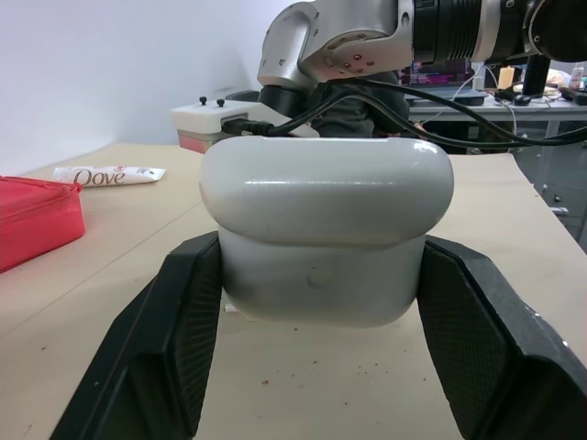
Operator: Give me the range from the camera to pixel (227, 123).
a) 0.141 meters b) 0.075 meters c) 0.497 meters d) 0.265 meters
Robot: d)
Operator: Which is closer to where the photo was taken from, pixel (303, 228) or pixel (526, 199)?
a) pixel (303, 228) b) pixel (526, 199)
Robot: a)
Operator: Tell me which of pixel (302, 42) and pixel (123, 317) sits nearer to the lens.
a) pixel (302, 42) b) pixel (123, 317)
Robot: b)
